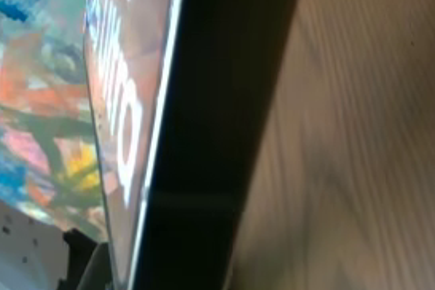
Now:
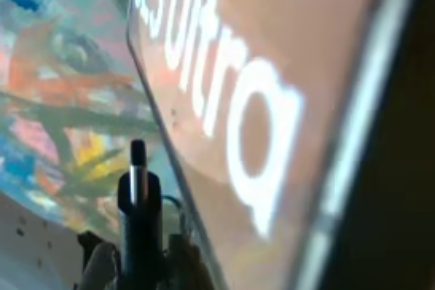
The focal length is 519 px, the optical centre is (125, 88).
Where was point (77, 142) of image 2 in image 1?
[67, 152]
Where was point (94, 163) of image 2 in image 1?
[85, 173]
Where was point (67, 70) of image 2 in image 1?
[56, 80]
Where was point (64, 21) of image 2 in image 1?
[52, 31]
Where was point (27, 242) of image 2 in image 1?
[13, 240]
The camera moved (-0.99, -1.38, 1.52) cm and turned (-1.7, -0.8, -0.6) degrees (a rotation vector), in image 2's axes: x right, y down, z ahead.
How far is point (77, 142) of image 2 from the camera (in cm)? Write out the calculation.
Match in image 1: (67, 152)
Lens distortion: small
Corrected for the turn = (67, 152) rotated by (1.7, 0.8, 0.6) degrees = (74, 136)
Parallax in y = 136 - 142 = -6 px, too small to triangulate
Estimated depth: about 124.2 cm
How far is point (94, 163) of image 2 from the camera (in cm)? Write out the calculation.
Match in image 1: (85, 173)
Lens distortion: small
Corrected for the turn = (85, 173) rotated by (1.7, 0.8, 0.6) degrees = (92, 157)
Parallax in y = 157 - 163 = -6 px, too small to triangulate
Estimated depth: about 129.9 cm
